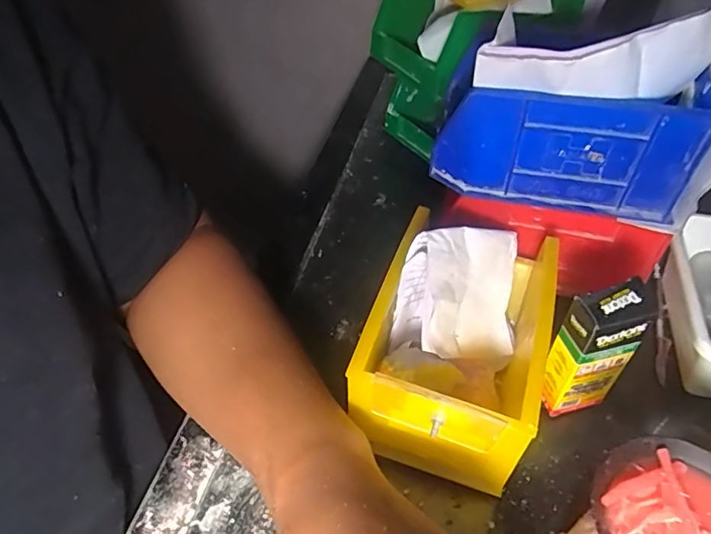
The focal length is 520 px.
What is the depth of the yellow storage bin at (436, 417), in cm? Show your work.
Opposite edges: (552, 236), (467, 487)
Physical size ≈ 17.8 cm
Size in the image = √((552 - 467)² + (487 - 236)²) = 265 px
Distance = focal length × physical size / size in the image = 520 × 17.8 / 265 = 34.9 cm
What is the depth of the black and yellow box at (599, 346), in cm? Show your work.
Opposite edges: (629, 279), (559, 415)
Physical size ≈ 9.6 cm
Size in the image = √((629 - 559)² + (415 - 279)²) = 153 px
Distance = focal length × physical size / size in the image = 520 × 9.6 / 153 = 32.6 cm
